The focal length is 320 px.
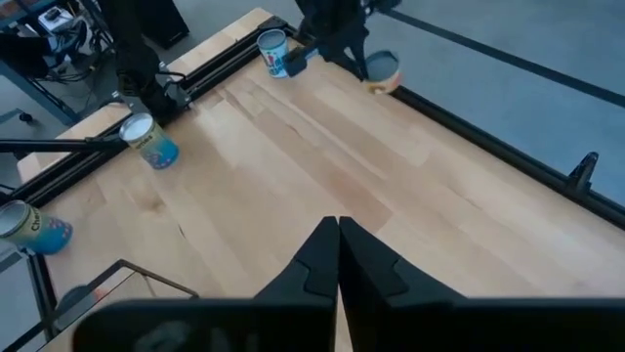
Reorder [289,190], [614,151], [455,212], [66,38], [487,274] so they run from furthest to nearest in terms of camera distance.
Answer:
[66,38], [614,151], [289,190], [455,212], [487,274]

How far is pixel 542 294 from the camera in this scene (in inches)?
16.33

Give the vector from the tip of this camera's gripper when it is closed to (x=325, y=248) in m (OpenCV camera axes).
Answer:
(-0.007, 0.000, -0.032)

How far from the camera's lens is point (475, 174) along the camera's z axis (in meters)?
0.523

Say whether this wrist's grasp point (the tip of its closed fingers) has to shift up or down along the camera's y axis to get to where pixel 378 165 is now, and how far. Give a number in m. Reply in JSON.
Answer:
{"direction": "up", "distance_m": 0.034}

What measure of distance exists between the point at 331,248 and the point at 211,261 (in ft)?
1.647

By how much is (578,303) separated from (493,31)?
2306 millimetres

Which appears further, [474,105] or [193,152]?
[474,105]

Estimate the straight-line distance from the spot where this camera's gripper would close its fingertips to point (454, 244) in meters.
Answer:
0.424

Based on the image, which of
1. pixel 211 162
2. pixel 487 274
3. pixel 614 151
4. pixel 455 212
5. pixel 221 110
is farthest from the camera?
pixel 614 151

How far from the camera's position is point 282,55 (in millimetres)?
701

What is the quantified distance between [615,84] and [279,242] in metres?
1.926

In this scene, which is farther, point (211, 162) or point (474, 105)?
point (474, 105)

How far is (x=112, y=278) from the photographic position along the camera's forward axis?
0.383m

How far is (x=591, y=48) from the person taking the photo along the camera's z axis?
5.501ft

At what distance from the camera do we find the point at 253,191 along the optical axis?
591 millimetres

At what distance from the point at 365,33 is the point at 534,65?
1.736m

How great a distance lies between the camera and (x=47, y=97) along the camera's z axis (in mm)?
1754

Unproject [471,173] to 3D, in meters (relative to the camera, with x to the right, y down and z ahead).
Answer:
(0.266, -0.001, 0.525)

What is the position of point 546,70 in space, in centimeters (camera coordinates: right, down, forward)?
(124.7, -54.8, 166.1)

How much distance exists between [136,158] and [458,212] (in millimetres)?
656

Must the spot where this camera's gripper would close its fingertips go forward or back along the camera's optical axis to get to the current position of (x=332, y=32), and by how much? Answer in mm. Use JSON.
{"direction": "forward", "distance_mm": 315}

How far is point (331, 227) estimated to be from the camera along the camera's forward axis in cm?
9.2

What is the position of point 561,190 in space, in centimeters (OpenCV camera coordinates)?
(37.7, 2.4, 47.2)

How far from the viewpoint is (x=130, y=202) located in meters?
0.632

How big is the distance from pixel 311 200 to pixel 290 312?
1.719 feet

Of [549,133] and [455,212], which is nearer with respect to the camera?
[455,212]
